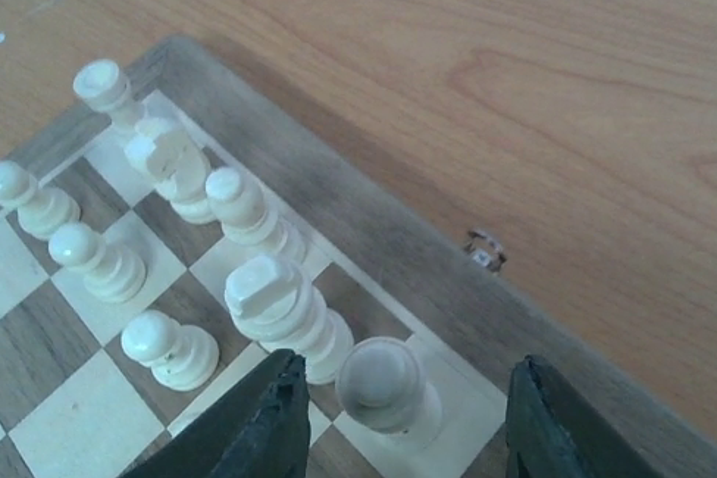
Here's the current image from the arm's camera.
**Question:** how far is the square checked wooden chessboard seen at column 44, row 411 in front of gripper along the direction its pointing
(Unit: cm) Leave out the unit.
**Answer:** 3.3

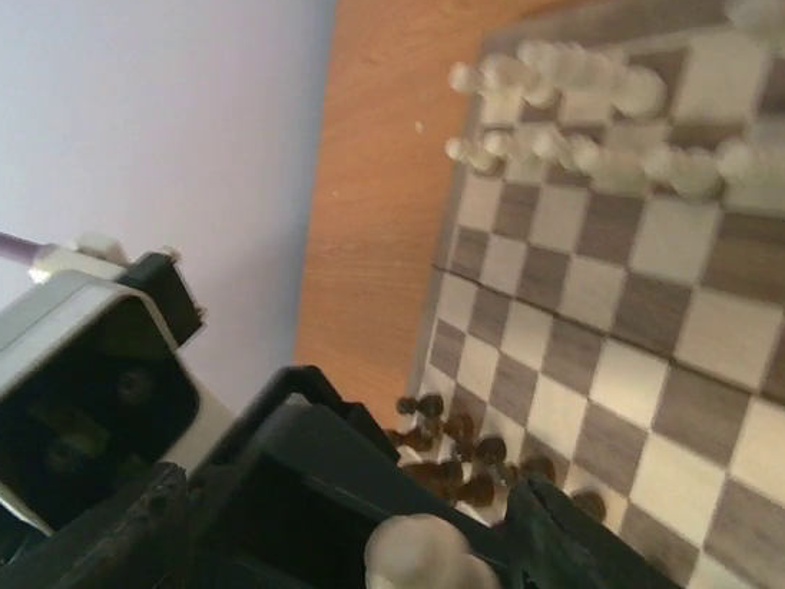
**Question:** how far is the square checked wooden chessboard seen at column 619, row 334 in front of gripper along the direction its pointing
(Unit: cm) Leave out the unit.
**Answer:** 12.9

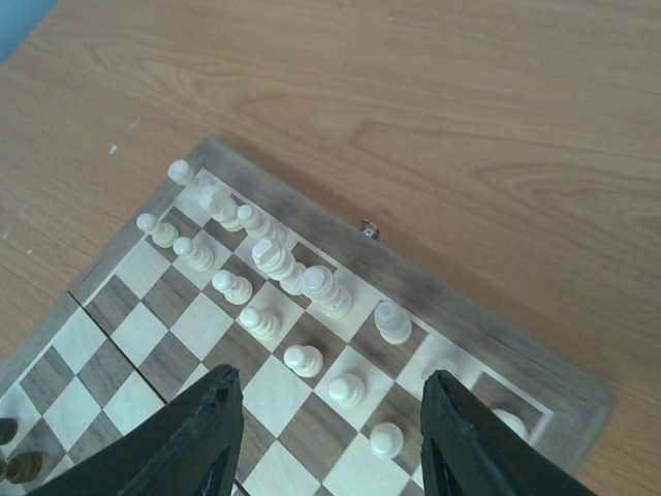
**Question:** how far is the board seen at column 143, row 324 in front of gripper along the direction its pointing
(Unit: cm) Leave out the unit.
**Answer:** 12.5

